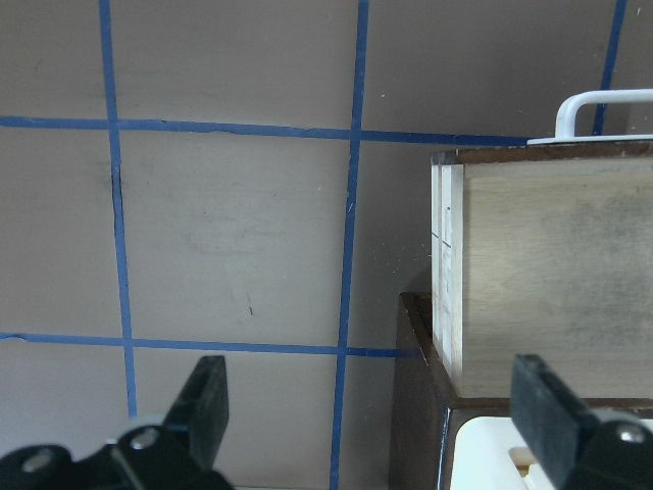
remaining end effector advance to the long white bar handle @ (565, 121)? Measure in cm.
about 18.8 cm
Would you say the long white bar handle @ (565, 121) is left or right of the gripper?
right
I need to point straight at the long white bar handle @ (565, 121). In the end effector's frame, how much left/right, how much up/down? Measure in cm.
right: 14.1 cm, then up: 8.5 cm
